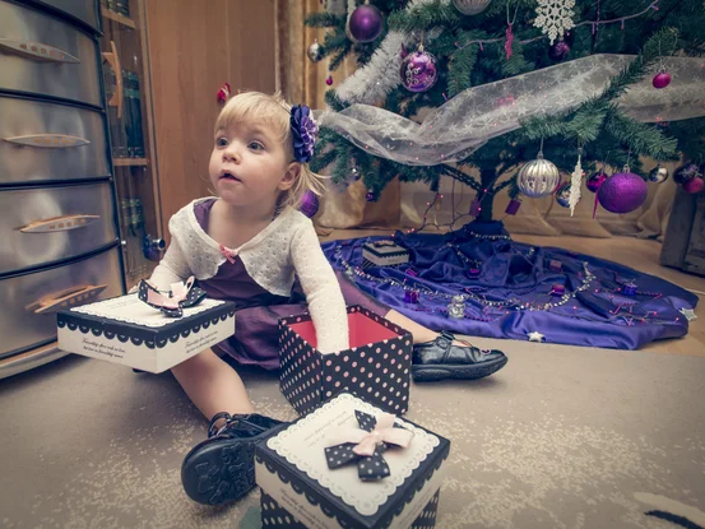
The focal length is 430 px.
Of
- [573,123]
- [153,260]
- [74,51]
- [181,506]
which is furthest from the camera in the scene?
[153,260]

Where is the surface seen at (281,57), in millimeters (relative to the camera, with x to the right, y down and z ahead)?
(-402, -1161, 2433)

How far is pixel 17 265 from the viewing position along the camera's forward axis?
2.76 ft

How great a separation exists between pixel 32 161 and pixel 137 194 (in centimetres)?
78

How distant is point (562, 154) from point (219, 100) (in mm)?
1362

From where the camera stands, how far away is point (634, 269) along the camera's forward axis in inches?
70.2

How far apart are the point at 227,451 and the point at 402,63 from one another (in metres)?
1.17

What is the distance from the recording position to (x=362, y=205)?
2638 mm

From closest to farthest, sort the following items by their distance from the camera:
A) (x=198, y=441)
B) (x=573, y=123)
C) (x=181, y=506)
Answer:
1. (x=181, y=506)
2. (x=198, y=441)
3. (x=573, y=123)

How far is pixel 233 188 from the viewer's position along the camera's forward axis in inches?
31.8

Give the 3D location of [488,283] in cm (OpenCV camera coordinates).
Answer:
(47, 7, 150)

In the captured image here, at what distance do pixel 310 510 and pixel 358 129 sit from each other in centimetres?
118

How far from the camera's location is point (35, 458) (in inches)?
27.1

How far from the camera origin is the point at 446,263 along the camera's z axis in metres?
1.62

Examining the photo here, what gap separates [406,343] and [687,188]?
4.58 ft

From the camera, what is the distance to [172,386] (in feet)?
2.94

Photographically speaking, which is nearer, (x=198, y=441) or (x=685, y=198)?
(x=198, y=441)

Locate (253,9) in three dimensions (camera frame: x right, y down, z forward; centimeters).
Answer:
(-49, -125, 211)

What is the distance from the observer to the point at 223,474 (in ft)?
1.91

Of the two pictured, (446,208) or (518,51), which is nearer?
(518,51)

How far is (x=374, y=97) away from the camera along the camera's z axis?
4.91ft

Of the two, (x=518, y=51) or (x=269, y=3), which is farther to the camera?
(x=269, y=3)

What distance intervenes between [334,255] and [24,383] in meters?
1.14
